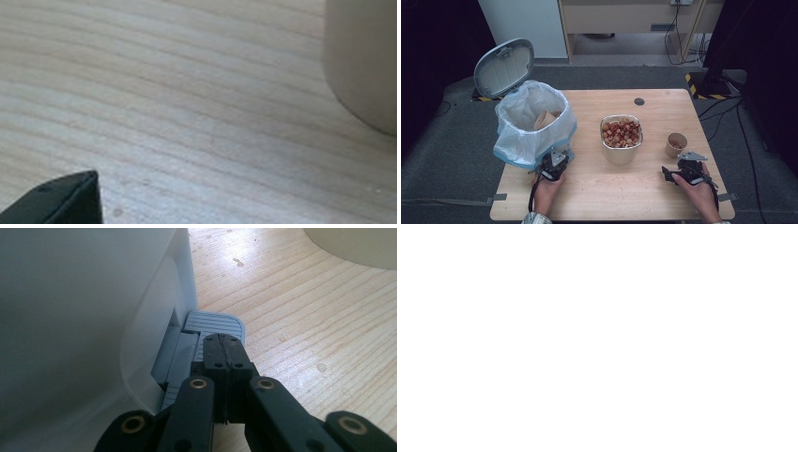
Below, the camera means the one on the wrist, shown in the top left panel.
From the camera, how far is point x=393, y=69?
9.9cm

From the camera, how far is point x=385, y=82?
10.5cm

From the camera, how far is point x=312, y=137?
12.5cm

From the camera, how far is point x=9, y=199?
12.8cm

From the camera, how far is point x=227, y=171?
12.3cm

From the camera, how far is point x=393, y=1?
8.4cm

